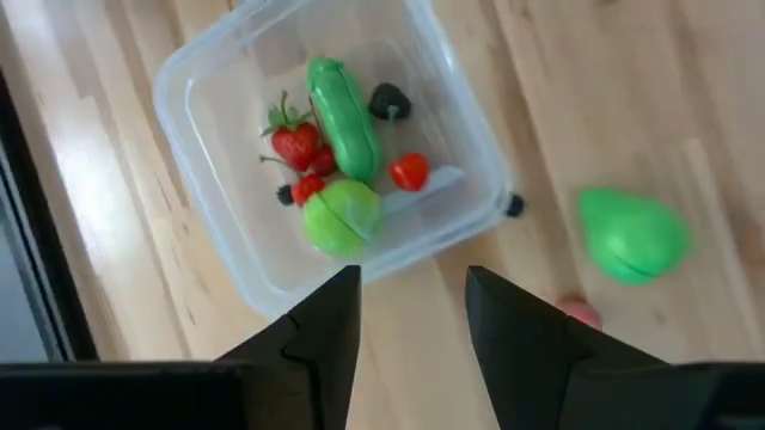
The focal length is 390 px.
Input: Which lateral direction should the end effector move to get clear of the red strawberry at (323, 165)?
Output: Right
Input: Which side should the gripper move toward to increase its distance from the red cherry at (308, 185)?
Output: Right
Input: Would a 10 inches forward shift leave the gripper's fingertips short of the red strawberry at (323, 165)? (yes/no)
Output: No
